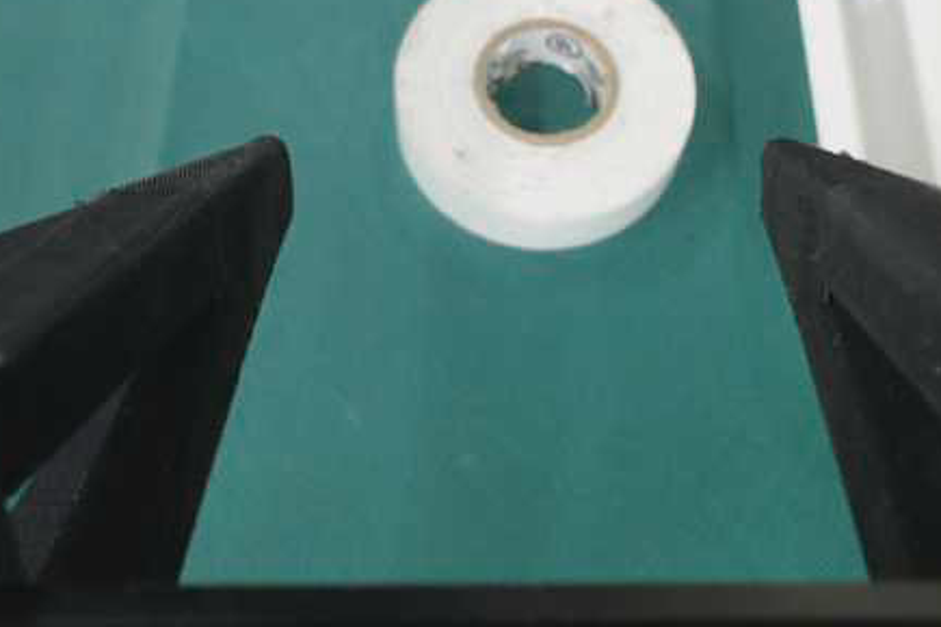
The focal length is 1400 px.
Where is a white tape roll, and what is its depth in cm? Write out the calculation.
Location: (567, 189)
Edge pixels: (396, 103), (693, 103)
Apparent size = 693 − 396 = 297 px
Physical size ≈ 7.3 cm
Distance from the camera = focal length × physical size ÷ apparent size = 1400 × 7.3 ÷ 297 = 34.4 cm
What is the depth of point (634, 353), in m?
0.332
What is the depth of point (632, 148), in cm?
33.9
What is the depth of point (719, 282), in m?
0.342
